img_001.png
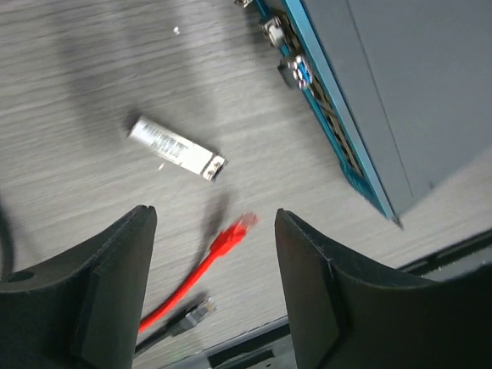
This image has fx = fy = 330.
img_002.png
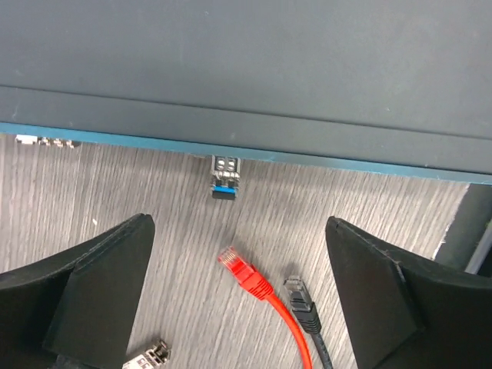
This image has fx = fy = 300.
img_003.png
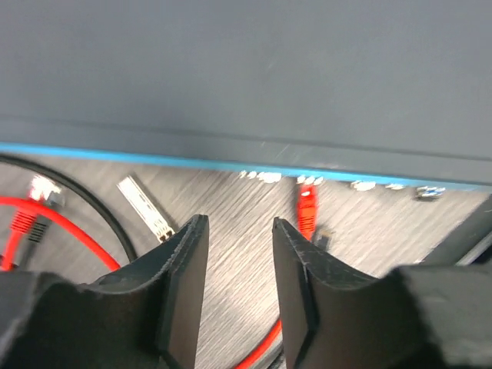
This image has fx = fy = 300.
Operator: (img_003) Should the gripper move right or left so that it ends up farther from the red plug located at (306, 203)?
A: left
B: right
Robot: A
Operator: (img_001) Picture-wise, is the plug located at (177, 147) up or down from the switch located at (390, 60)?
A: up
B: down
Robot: B
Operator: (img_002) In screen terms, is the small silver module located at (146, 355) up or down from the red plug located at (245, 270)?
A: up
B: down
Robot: B
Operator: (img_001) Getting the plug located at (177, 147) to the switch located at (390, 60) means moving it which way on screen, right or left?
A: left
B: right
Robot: B
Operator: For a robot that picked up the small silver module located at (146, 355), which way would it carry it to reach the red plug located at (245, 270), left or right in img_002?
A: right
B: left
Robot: A
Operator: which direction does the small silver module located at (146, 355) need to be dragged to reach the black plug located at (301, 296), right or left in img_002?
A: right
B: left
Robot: A
